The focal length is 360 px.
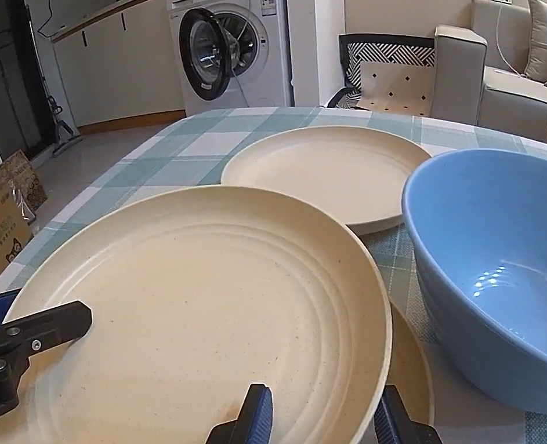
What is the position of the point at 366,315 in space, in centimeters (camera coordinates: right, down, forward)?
(3.7, 3.7, 13.5)

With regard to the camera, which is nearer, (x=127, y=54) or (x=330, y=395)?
(x=330, y=395)

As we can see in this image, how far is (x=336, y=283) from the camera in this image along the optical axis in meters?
0.159

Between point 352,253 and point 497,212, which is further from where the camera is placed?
point 497,212

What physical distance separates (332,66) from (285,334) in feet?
6.106

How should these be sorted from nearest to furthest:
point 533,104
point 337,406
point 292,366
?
point 337,406
point 292,366
point 533,104

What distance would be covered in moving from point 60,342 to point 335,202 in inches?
9.38

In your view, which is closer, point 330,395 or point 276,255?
point 330,395

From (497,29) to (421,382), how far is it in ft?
6.339

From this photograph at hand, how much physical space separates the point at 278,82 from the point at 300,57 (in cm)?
16.0

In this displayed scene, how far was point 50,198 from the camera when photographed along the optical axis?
5.399ft

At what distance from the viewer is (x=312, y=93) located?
1654 millimetres

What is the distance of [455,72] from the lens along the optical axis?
1.092 m

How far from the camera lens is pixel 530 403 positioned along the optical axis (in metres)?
0.100

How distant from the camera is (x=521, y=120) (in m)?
1.058

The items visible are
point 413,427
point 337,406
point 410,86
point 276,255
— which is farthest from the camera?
point 410,86

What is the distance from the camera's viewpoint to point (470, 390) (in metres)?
0.151

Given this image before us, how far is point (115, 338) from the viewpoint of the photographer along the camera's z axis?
0.531 ft

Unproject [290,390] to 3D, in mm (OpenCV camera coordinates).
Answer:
(6, 66, 129)

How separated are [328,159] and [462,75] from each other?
105.4cm

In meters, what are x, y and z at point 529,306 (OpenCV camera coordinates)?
(0.156, 0.044, 0.172)

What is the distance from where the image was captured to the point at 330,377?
0.127 metres

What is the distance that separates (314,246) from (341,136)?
24.3cm
